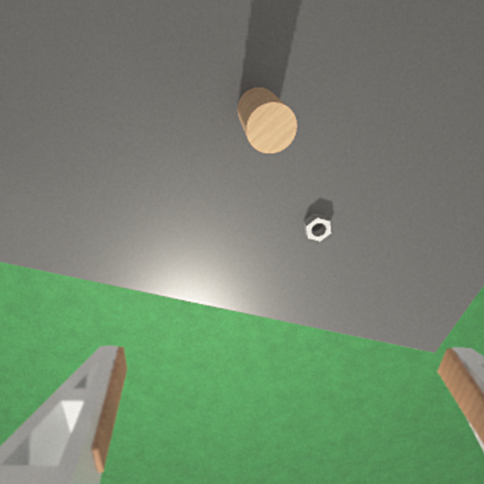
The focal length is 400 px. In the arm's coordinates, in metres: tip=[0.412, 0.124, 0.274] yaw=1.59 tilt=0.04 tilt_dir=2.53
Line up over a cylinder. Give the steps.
Cylinder: pixel (266, 120)
Going straight down, the gripper lands at: (229, 144)
Offset right in the picture ≈ 0.017 m
Offset up in the picture ≈ 0.032 m
Picture right, in the arm's axes = (cos(yaw), sin(yaw)) = (cos(1.59), sin(1.59)) = (-0.019, 1.000)
Picture up, in the arm's axes = (-sin(yaw), cos(yaw)) = (-1.000, -0.019)
Move = offset right × picture right + offset up × picture up = 0.017 × (-0.019, 1.000) + 0.032 × (-1.000, -0.019) = (-0.032, 0.016) m
New position = tip + move = (0.412, 0.124) + (-0.032, 0.016) = (0.380, 0.140) m
Distance to move = √((-0.032)² + 0.016²) = 0.036 m
Lined up already (within 0.02 m)? 0.036 ≥ 0.02, so no
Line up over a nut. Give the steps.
Nut: pixel (319, 233)
Going straight down, the gripper lands at: (229, 144)
Offset right in the picture ≈ 0.078 m
Offset up in the picture ≈ -0.074 m
Picture right, in the arm's axes = (cos(yaw), sin(yaw)) = (cos(1.59), sin(1.59)) = (-0.019, 1.000)
Picture up, in the arm's axes = (-sin(yaw), cos(yaw)) = (-1.000, -0.019)
Move = offset right × picture right + offset up × picture up = 0.078 × (-0.019, 1.000) + (-0.074) × (-1.000, -0.019) = (0.073, 0.079) m
New position = tip + move = (0.412, 0.124) + (0.073, 0.079) = (0.485, 0.203) m
Distance to move = √(0.073² + 0.079²) = 0.108 m
Lined up already (within 0.02 m)? 0.108 ≥ 0.02, so no
